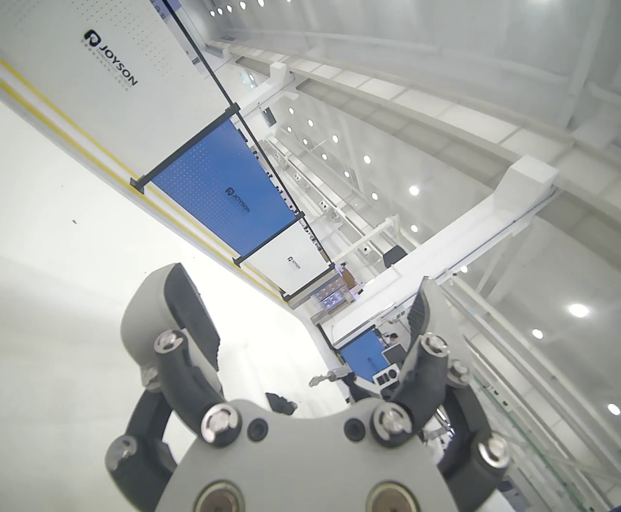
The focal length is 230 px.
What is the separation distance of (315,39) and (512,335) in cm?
752.6

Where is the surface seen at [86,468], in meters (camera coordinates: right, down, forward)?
(-0.117, 0.108, 0.108)

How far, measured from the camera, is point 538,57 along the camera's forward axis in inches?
85.14

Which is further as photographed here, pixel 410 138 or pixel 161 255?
pixel 410 138

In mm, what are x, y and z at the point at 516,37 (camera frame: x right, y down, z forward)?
(2325, -2519, 2196)

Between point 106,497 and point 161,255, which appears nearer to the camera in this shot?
point 106,497

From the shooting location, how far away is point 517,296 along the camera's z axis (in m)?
4.399

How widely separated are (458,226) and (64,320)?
5.136 m

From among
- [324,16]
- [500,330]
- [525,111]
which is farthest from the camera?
[500,330]

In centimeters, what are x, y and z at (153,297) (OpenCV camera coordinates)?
(-5.6, 1.2, 8.3)

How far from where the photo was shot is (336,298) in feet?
16.062

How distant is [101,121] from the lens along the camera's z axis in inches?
66.29

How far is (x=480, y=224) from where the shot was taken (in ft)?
12.931

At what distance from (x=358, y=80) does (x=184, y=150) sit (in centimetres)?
400.7

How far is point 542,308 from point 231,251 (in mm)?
5546

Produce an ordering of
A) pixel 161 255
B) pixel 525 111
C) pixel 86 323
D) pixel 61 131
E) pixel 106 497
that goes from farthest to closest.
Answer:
pixel 525 111, pixel 61 131, pixel 161 255, pixel 86 323, pixel 106 497

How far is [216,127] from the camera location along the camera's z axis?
2013mm

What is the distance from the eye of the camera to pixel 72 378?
0.437ft

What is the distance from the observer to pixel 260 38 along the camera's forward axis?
5.827m

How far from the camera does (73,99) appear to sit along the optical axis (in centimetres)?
151.6

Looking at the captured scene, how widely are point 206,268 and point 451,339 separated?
1.454 ft

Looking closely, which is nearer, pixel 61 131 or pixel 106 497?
pixel 106 497

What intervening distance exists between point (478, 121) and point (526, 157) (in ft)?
2.800
